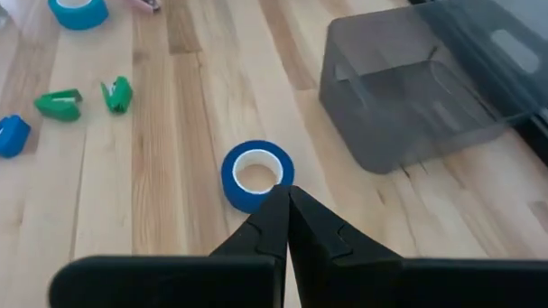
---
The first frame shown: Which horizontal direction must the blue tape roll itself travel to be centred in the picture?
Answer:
right
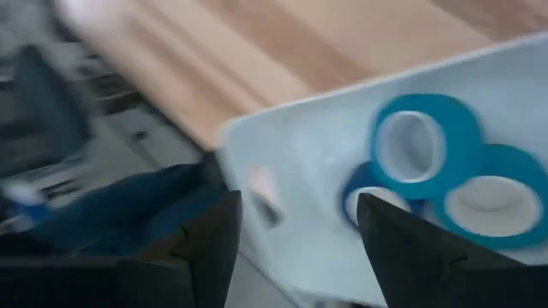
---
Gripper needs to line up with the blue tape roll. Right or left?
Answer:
right
